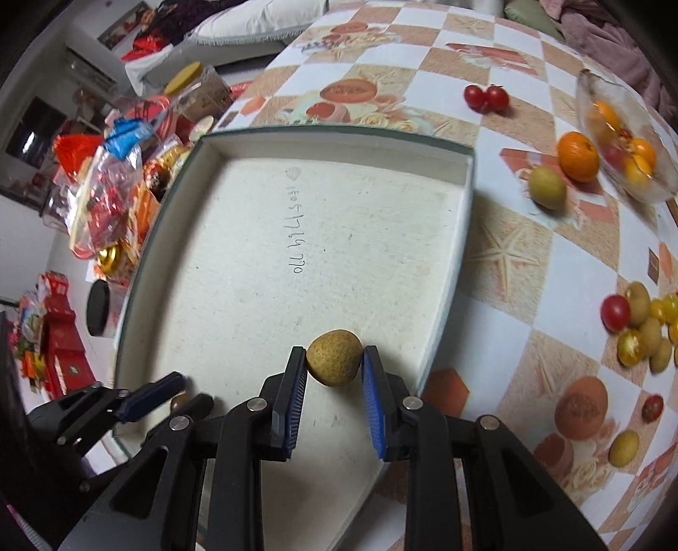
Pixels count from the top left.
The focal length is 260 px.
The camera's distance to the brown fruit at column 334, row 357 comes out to 10.7 cm.
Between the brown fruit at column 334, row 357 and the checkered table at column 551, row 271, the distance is 13.4 cm.
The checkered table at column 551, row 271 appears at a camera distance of 11.3 cm.
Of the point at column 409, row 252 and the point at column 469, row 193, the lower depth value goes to the point at column 469, row 193.
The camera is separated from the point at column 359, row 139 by 13.6 cm.
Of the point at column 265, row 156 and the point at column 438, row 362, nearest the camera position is the point at column 438, row 362.
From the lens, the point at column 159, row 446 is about 5.2 cm away.
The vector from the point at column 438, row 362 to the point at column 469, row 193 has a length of 8.7 cm.
